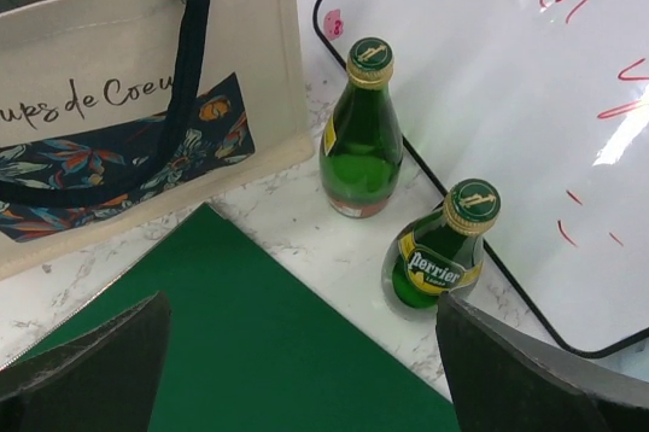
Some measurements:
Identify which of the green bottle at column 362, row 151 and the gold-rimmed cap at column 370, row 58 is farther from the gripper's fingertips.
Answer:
the green bottle
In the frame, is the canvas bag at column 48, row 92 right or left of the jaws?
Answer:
left
